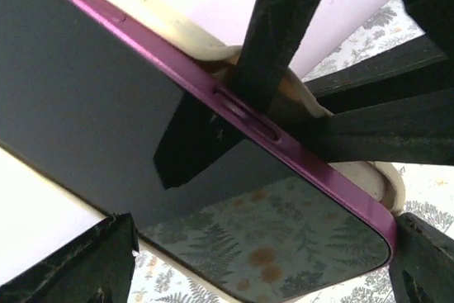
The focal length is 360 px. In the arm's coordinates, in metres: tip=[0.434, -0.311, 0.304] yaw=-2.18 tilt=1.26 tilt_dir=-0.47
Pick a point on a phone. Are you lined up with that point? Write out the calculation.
Phone: pixel (73, 83)
Spot straight below the gripper: (260, 233)
Error right in the image ≈ -0.023 m
Error up in the image ≈ 0.016 m
Image right, in the arm's axes = (cos(yaw), sin(yaw)) = (cos(-2.18), sin(-2.18)) = (-0.572, -0.820)
Image up, in the arm's axes = (-sin(yaw), cos(yaw)) = (0.820, -0.572)
Move = error right × image right + error up × image up = -0.023 × (-0.572, -0.820) + 0.016 × (0.820, -0.572) = (0.026, 0.010) m
Target = tip + move = (0.434, -0.311) + (0.026, 0.010) = (0.460, -0.301) m
Distance to move = √(0.026² + 0.010²) = 0.028 m
Lined up (within 0.02 m)? 0.028 ≥ 0.02, so no
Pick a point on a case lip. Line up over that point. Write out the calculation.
Case lip: pixel (134, 34)
Spot straight below the gripper: (260, 233)
Error right in the image ≈ -0.002 m
Error up in the image ≈ 0.015 m
Image right, in the arm's axes = (cos(yaw), sin(yaw)) = (cos(-2.18), sin(-2.18)) = (-0.572, -0.820)
Image up, in the arm's axes = (-sin(yaw), cos(yaw)) = (0.820, -0.572)
Move = error right × image right + error up × image up = -0.002 × (-0.572, -0.820) + 0.015 × (0.820, -0.572) = (0.013, -0.007) m
Target = tip + move = (0.434, -0.311) + (0.013, -0.007) = (0.447, -0.318) m
Distance to move = √(0.013² + (-0.007)²) = 0.015 m
Lined up before moving (within 0.02 m)? 0.015 < 0.02, so yes
